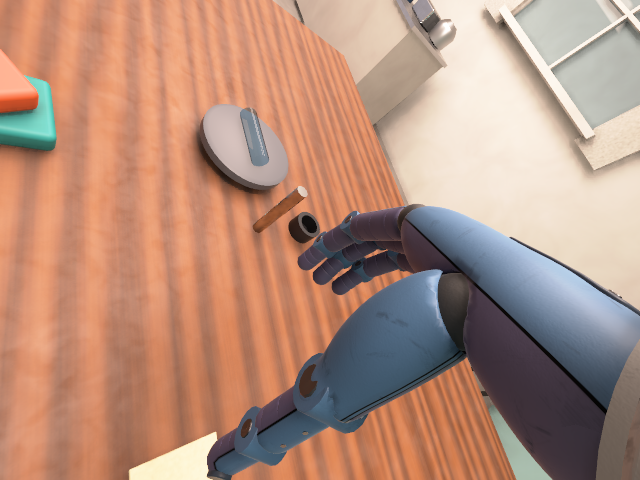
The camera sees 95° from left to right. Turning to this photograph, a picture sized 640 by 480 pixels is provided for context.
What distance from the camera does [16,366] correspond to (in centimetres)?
26.5

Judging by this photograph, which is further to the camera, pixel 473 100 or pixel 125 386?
pixel 473 100

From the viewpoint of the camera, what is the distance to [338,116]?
37.99 inches

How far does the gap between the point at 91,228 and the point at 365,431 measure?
0.516m

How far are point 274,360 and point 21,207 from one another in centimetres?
35.7

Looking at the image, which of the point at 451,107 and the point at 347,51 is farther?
the point at 451,107

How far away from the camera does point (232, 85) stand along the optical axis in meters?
0.650

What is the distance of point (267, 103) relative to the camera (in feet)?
2.342

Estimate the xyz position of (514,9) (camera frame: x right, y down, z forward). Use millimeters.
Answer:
(1615, -1913, 2421)

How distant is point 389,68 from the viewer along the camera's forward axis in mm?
2486

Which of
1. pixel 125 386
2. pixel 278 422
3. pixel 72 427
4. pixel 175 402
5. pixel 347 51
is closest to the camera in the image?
pixel 278 422

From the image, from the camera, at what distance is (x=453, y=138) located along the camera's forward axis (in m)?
2.786

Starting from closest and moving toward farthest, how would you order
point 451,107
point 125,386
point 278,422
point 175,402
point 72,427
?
point 278,422 < point 72,427 < point 125,386 < point 175,402 < point 451,107

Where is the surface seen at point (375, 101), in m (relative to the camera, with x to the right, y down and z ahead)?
(0.535, -1.335, 2.811)

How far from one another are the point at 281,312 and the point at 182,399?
187mm

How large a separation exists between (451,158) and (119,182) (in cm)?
292.9

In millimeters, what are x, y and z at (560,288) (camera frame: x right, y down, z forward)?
(54, 11, 65)

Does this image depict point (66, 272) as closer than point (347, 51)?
Yes

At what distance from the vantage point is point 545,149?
7.518 feet

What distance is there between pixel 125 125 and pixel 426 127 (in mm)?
3053

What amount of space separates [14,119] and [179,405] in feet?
1.195

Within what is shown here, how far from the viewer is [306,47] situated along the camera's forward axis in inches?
40.23

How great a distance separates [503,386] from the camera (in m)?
0.063
